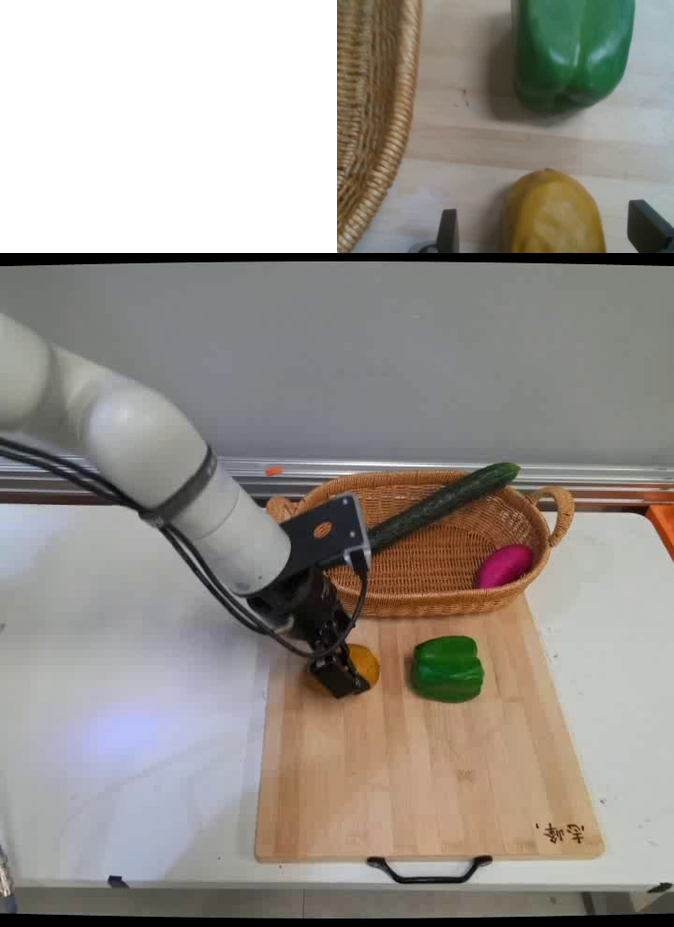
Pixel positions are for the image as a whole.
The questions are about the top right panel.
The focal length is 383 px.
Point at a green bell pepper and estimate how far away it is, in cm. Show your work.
Location: (572, 52)
Opposite edges: (515, 55), (627, 55)
Size in the image = 627 − 515 = 112 px
Real size ≈ 5.9 cm
Depth = focal length × real size / size in the image = 383 × 5.9 / 112 = 20.2 cm
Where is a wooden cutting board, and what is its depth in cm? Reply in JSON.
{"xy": [458, 147], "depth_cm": 24.7}
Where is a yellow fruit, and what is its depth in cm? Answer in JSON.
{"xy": [553, 223], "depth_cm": 18.2}
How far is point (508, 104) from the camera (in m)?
0.252
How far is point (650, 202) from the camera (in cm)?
23.7
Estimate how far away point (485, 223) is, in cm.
23.7
